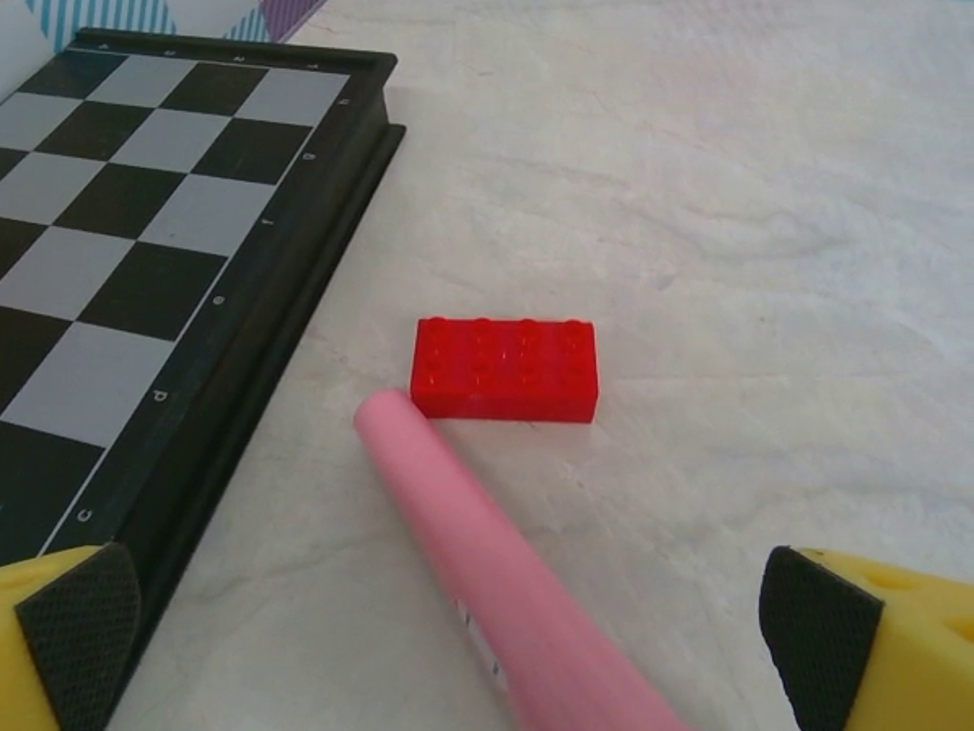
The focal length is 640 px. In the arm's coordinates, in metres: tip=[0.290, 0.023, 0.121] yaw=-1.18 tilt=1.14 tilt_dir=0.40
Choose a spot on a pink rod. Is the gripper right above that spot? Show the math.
Pink rod: pixel (502, 585)
Spot straight below the gripper: (460, 711)
Error right in the image: about 0.013 m
Error up in the image: about 0.025 m
Image right, in the arm's axes = (cos(yaw), sin(yaw)) = (cos(-1.18), sin(-1.18)) = (0.381, -0.925)
Image up, in the arm's axes = (-sin(yaw), cos(yaw)) = (0.925, 0.381)
Move = error right * image right + error up * image up = 0.013 * (0.381, -0.925) + 0.025 * (0.925, 0.381) = (0.028, -0.002) m
Goal = tip + move = (0.290, 0.023) + (0.028, -0.002) = (0.318, 0.021) m
Length of the move = sqrt(0.028^2 + (-0.002)^2) = 0.028 m
Lined up (within 0.02 m)? 0.028 >= 0.02, so no
